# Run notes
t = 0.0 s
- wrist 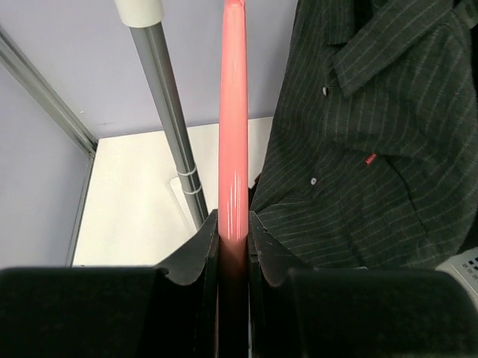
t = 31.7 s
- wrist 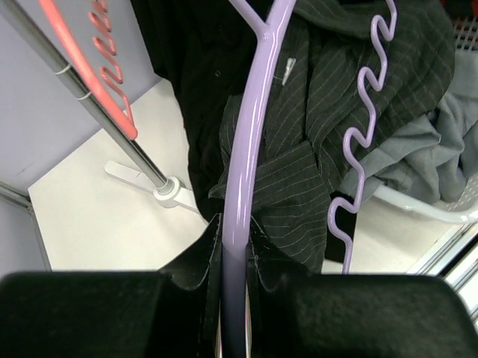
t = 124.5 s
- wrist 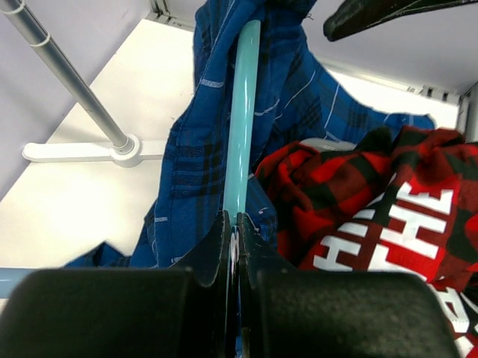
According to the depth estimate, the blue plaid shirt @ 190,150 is 7.1 inches from the camera.
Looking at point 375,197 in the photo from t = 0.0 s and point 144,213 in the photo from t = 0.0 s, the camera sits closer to point 375,197 in the photo from t = 0.0 s.
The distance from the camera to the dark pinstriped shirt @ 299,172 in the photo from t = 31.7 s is 11.9 inches.
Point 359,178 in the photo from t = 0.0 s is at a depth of 14.9 inches.
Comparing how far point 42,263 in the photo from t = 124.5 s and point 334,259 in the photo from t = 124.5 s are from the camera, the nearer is point 334,259 in the photo from t = 124.5 s.
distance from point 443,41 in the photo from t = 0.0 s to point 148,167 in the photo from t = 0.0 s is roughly 23.3 inches
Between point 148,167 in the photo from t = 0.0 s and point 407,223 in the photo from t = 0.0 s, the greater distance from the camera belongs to point 148,167 in the photo from t = 0.0 s.
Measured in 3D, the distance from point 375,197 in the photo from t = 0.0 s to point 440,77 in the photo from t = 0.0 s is 6.1 inches.
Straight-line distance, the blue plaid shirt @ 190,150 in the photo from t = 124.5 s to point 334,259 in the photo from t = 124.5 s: 5.5 inches.
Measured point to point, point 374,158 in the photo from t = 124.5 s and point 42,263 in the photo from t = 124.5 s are 20.1 inches apart.
